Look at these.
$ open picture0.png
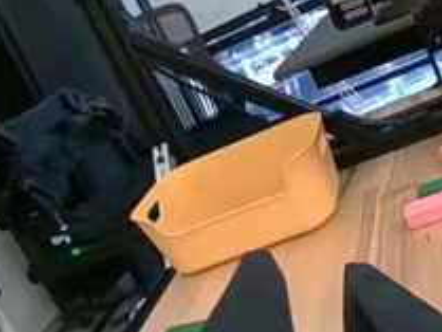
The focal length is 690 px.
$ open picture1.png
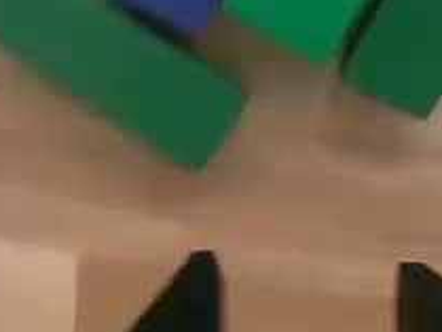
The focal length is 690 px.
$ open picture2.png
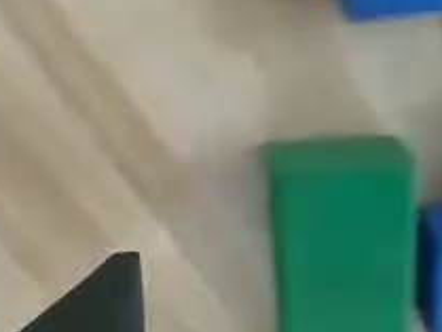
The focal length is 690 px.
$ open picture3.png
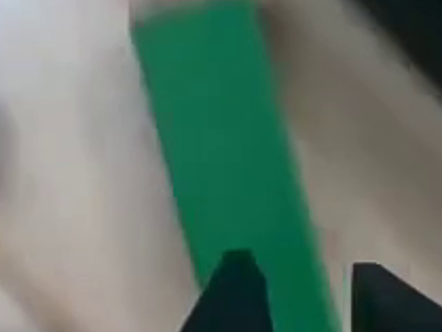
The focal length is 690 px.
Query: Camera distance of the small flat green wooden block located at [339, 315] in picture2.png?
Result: About 5 inches
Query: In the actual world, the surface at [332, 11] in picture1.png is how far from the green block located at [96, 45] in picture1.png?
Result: About 2 inches
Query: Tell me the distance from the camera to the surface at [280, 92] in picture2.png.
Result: About 5 inches
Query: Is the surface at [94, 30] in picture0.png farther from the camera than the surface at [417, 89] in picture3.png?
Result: Yes
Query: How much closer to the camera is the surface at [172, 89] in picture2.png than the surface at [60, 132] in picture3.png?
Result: 1 inch
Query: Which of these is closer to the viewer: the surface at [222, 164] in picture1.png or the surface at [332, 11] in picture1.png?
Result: The surface at [332, 11] in picture1.png
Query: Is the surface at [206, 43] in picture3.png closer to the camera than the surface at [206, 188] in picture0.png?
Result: Yes
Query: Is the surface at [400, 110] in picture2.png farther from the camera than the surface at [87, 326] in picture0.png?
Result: No
